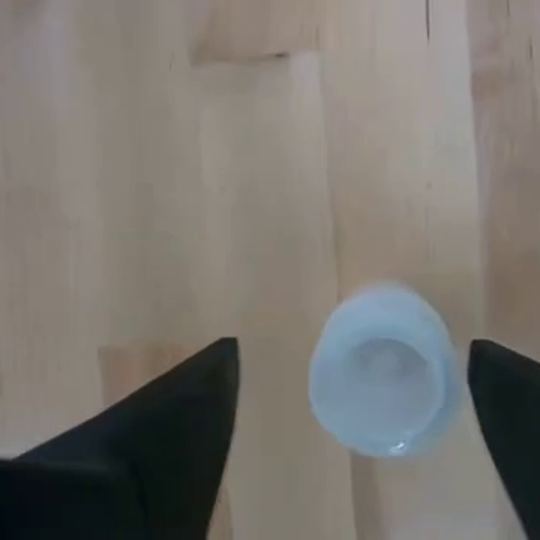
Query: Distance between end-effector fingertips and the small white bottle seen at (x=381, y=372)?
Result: about 2.0 cm
